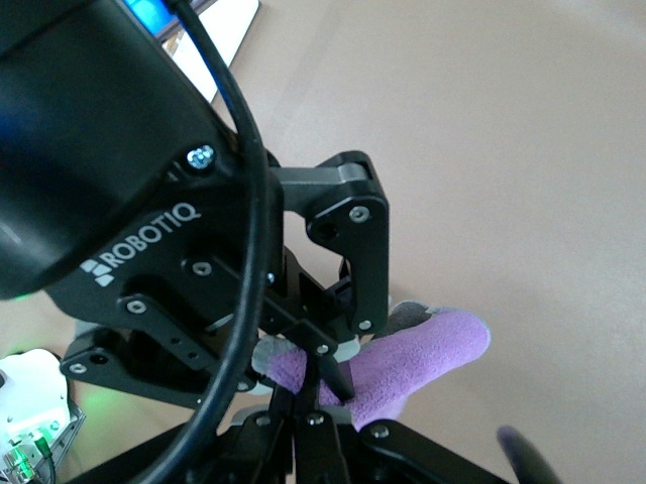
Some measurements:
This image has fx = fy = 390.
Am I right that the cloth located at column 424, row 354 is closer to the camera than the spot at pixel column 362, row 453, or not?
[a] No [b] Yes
[a]

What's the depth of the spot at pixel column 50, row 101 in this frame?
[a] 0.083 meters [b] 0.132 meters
[a]

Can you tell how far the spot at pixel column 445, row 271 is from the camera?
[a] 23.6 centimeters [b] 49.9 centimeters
[b]

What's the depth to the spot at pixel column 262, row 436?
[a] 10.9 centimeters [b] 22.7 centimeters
[a]

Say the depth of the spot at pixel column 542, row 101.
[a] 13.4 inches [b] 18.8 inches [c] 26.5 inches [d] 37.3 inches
[b]

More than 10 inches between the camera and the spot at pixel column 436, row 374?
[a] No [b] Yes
[a]

